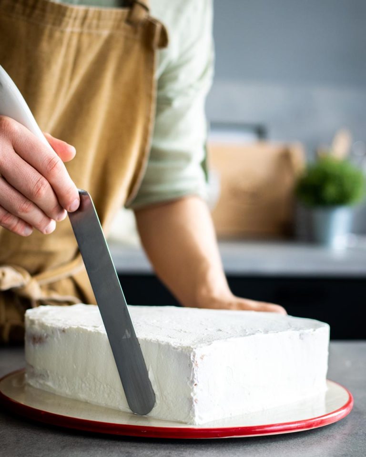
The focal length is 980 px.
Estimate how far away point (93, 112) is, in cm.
109.9
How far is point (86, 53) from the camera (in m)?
1.08
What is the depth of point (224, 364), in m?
0.81
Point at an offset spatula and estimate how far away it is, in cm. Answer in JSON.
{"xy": [112, 306], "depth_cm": 81.8}
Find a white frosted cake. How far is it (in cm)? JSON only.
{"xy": [182, 359], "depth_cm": 78.9}
